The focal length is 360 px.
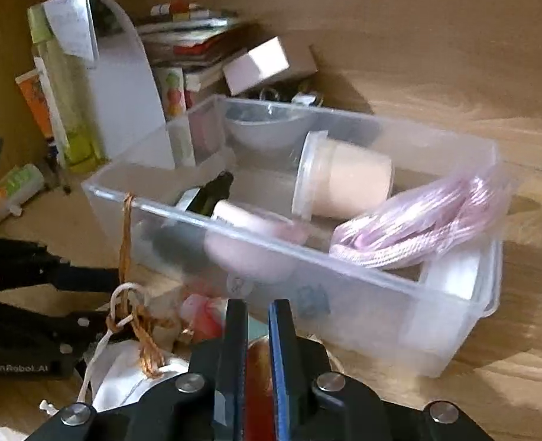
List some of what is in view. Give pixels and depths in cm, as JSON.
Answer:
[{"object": "flat red charm", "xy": [259, 408], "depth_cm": 11.0}, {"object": "white stand", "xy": [123, 94], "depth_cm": 35.4}]

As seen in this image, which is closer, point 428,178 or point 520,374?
point 520,374

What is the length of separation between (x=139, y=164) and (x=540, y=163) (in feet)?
1.308

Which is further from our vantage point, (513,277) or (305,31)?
(305,31)

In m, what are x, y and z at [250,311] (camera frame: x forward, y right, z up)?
(0.227, -0.013, -0.058)

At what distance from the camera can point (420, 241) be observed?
160 mm

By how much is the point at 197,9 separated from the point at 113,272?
1.003 ft

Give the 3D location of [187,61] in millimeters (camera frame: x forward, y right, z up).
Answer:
(323, -80, 154)

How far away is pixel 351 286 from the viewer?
162 mm

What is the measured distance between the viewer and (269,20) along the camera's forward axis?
0.365 m

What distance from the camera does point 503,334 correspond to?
191 millimetres

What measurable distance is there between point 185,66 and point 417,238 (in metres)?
0.279

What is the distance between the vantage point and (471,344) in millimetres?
191

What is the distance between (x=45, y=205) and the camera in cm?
36.4

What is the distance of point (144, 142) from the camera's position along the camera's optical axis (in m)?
0.269

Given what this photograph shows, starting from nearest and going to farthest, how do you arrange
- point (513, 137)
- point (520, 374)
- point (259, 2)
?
point (520, 374), point (513, 137), point (259, 2)

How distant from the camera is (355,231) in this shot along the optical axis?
21.4 cm

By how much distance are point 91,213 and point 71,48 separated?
0.176 meters
